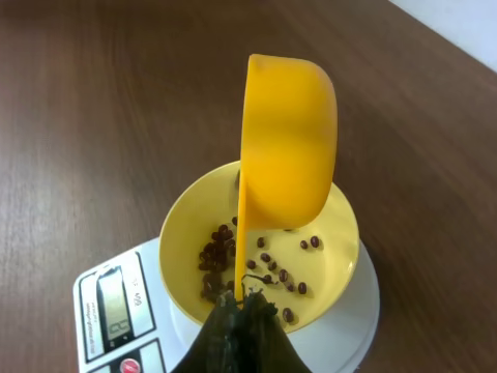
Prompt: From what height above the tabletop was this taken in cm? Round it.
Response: 26 centimeters

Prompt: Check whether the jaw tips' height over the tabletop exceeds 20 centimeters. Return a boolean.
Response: false

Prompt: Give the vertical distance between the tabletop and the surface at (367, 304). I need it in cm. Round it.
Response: 4 centimeters

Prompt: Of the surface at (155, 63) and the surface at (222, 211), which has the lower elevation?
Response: the surface at (155, 63)

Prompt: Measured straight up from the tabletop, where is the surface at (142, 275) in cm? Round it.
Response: 2 centimeters

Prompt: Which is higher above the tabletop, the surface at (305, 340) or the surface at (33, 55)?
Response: the surface at (305, 340)

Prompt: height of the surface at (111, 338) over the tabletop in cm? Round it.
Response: 2 centimeters

